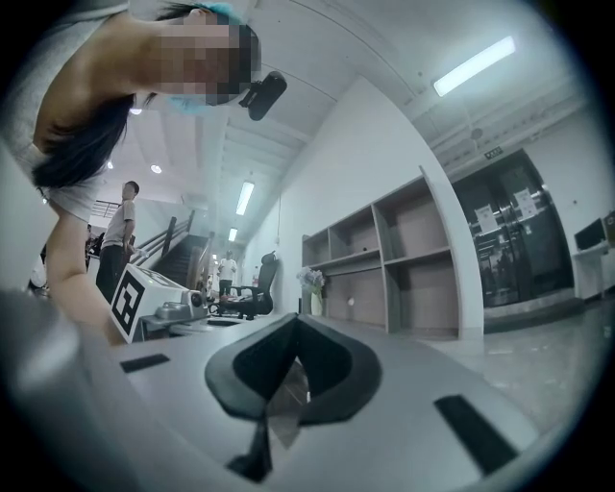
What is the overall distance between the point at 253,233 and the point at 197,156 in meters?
2.190

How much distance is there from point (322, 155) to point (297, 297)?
1.455 metres

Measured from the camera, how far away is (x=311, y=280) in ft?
2.444

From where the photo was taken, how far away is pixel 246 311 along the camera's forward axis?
1451mm

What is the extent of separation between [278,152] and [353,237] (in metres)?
1.947

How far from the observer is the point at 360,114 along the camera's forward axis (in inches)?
37.24

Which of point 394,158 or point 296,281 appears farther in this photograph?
point 296,281

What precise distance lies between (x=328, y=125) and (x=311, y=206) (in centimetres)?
100.7

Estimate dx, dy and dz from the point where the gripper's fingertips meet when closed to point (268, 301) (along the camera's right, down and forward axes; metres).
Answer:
(-0.430, 0.619, 1.497)

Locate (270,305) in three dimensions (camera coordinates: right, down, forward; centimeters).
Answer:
(-42.1, 72.8, 162.3)

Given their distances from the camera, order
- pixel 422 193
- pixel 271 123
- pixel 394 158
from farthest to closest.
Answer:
pixel 271 123, pixel 394 158, pixel 422 193

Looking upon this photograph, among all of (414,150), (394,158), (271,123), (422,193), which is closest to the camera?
(422,193)

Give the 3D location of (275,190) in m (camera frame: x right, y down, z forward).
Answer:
(-0.579, -1.002, 2.617)

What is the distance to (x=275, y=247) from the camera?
6.771 ft

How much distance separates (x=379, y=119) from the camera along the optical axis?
78.4cm

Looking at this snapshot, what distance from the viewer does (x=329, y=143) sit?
51.30 inches

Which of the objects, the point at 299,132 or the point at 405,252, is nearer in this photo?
the point at 405,252

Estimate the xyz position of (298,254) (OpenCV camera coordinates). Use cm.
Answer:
(-7.7, 10.4, 144.9)

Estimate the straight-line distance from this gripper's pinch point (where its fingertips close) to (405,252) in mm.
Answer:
624

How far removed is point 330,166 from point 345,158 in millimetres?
196

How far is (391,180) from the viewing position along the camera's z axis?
27.23 inches

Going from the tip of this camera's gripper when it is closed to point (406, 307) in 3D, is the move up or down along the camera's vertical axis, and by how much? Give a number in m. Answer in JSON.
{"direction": "down", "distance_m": 0.206}

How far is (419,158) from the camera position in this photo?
1.824ft

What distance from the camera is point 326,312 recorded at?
907mm

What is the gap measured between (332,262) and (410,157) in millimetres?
716

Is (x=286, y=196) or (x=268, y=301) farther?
(x=286, y=196)

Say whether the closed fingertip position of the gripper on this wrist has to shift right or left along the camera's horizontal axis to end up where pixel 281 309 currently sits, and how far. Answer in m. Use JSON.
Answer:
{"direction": "left", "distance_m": 0.278}
